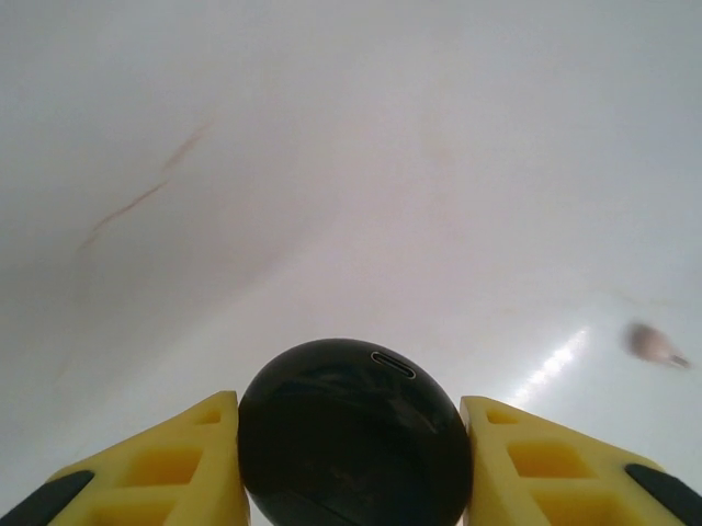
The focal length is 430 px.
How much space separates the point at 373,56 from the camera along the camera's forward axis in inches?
7.87

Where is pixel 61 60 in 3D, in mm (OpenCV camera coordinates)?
(-119, -83, 175)

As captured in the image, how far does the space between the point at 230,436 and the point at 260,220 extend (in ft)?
0.405

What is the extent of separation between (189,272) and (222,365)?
41mm

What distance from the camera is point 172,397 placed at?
176 mm

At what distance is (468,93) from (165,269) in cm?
16.1

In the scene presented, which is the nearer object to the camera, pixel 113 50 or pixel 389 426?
pixel 389 426

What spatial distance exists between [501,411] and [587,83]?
0.679ft

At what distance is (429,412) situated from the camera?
76 millimetres

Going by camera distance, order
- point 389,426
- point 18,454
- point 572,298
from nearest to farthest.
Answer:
point 389,426 → point 18,454 → point 572,298

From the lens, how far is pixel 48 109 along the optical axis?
0.174 metres

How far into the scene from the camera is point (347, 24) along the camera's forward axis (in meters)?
0.198

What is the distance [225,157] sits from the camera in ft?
0.608

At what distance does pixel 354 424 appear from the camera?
7.6 cm

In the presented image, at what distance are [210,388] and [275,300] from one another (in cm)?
4.5

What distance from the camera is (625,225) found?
0.720 feet

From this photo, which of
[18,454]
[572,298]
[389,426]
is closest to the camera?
[389,426]

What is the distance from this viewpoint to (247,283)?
18.4 centimetres

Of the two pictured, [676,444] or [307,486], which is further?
[676,444]

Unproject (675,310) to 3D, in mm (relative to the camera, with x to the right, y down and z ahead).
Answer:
(168, 25, 222)

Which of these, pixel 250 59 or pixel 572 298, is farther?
pixel 572 298

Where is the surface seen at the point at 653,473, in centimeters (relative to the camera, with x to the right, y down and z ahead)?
(4.2, 3.0, 6.0)

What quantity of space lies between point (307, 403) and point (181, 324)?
4.67 inches
